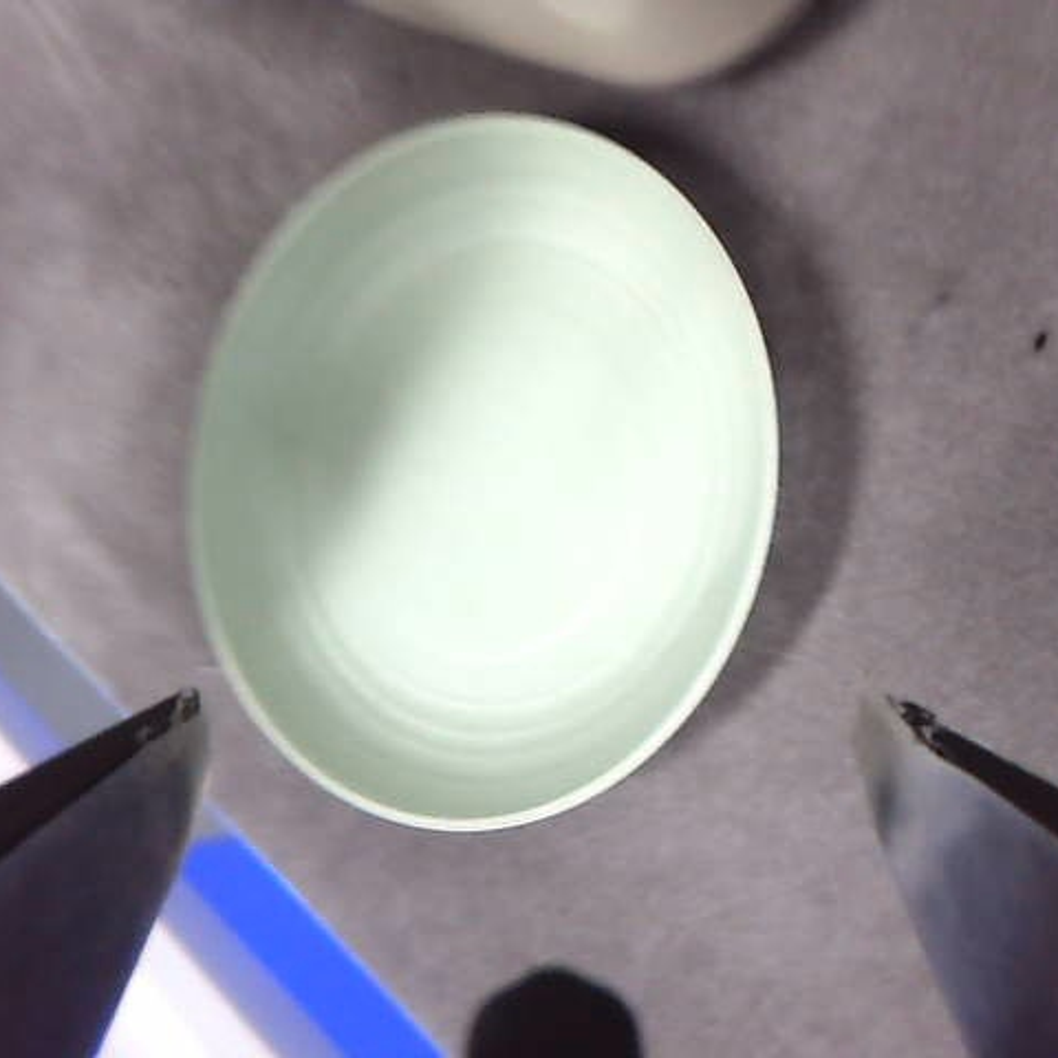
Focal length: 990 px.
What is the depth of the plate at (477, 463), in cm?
26.9
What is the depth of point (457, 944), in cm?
30.0
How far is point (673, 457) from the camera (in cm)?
25.9
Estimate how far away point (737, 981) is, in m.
0.25
